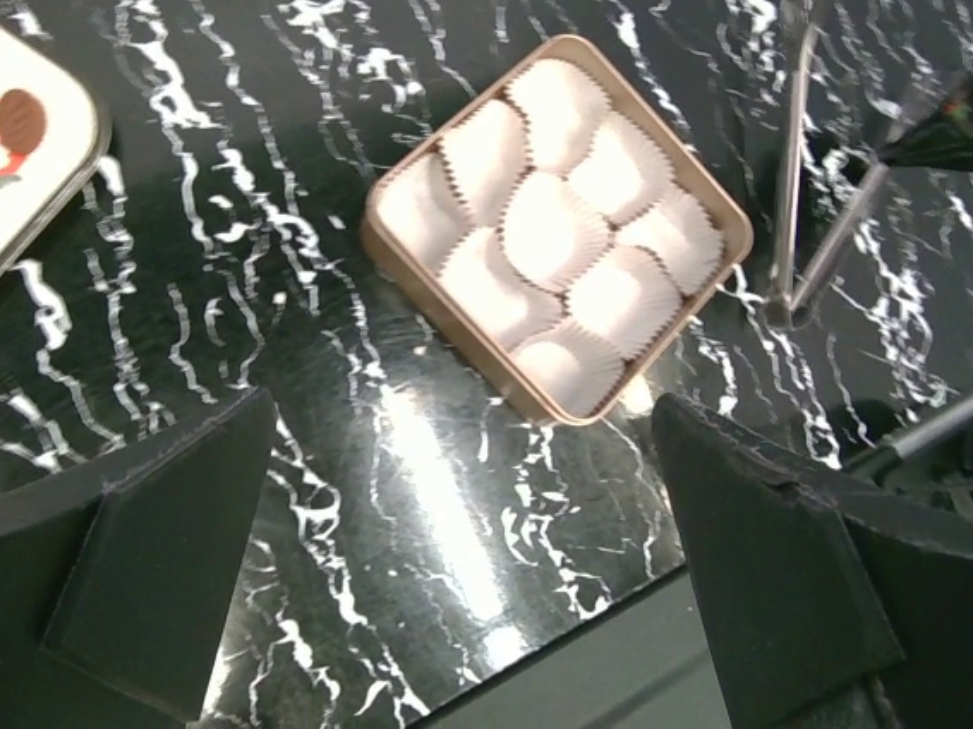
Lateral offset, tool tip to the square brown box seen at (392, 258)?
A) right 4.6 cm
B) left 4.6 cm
B) left 4.6 cm
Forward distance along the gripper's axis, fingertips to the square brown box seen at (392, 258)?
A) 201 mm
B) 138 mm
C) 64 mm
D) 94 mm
A) 201 mm
